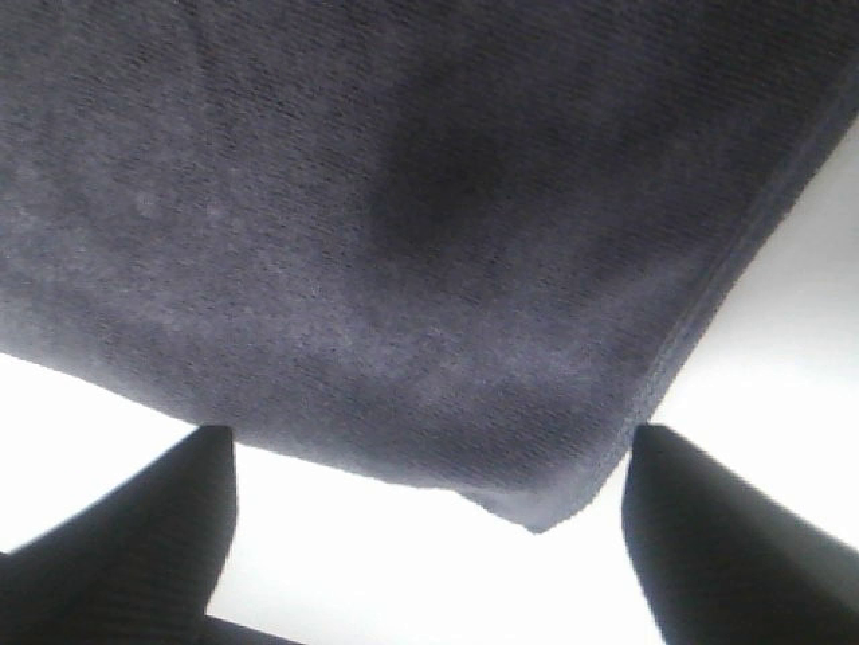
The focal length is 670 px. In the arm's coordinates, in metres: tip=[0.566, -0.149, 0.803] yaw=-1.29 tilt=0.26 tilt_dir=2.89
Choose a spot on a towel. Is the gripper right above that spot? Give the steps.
Towel: at (404, 242)
Spot straight below the gripper: (457, 302)
Offset right in the image: about -0.013 m
Offset up in the image: about 0.015 m
Image right, in the arm's axes = (cos(yaw), sin(yaw)) = (cos(-1.29), sin(-1.29)) = (0.277, -0.961)
Image up, in the arm's axes = (-sin(yaw), cos(yaw)) = (0.961, 0.277)
Move = offset right * image right + offset up * image up = -0.013 * (0.277, -0.961) + 0.015 * (0.961, 0.277) = (0.011, 0.017) m
Target = tip + move = (0.566, -0.149) + (0.011, 0.017) = (0.577, -0.132) m
Distance to move = sqrt(0.011^2 + 0.017^2) = 0.02025 m
Lined up (within 0.02 m)? 0.02025 >= 0.02, so no
